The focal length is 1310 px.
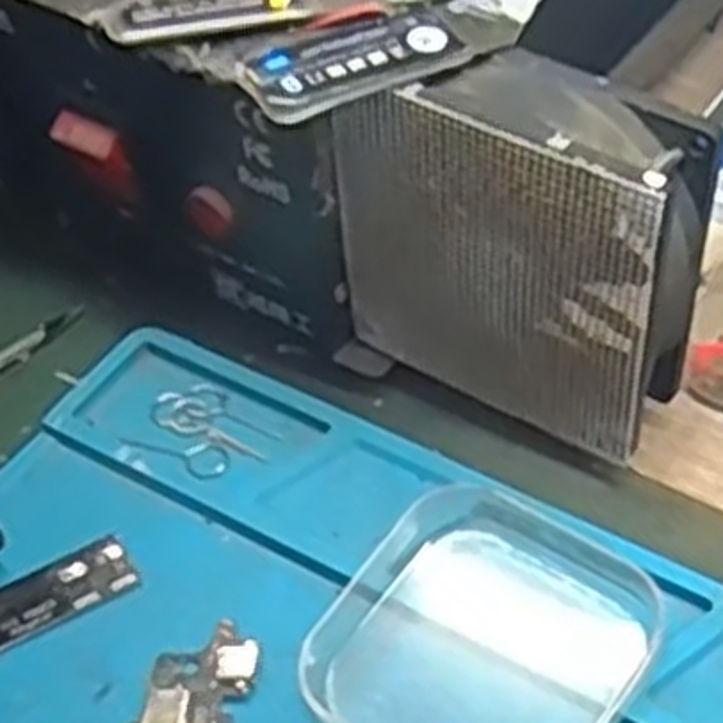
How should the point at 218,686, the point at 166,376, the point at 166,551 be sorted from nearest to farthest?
the point at 218,686
the point at 166,551
the point at 166,376

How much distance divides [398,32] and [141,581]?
13.3cm

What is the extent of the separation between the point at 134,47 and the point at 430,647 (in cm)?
14.4

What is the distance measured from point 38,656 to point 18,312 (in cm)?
11.6

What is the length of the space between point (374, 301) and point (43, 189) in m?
0.102

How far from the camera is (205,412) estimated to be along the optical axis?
0.337 m

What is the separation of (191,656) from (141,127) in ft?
0.407

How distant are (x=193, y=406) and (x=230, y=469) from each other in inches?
0.91

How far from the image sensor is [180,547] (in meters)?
0.309

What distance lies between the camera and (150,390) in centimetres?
34.5

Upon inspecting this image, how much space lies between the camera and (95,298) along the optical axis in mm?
378

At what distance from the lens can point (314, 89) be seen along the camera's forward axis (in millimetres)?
270

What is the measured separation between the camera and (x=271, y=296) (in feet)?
1.102

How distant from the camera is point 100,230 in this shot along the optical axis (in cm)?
36.8

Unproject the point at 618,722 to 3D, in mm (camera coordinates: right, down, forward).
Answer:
(52, 74, 260)

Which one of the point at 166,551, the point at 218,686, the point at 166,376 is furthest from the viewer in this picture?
the point at 166,376

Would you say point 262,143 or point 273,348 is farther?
point 273,348

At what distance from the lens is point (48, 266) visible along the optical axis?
386mm

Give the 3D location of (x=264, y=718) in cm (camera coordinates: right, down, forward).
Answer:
(-2.1, 7.6, 27.5)

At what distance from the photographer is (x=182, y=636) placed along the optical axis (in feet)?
0.953

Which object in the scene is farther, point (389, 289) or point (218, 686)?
point (389, 289)

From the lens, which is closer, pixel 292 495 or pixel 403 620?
pixel 403 620

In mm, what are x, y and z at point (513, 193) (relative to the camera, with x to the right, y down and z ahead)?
(31, -34, 272)
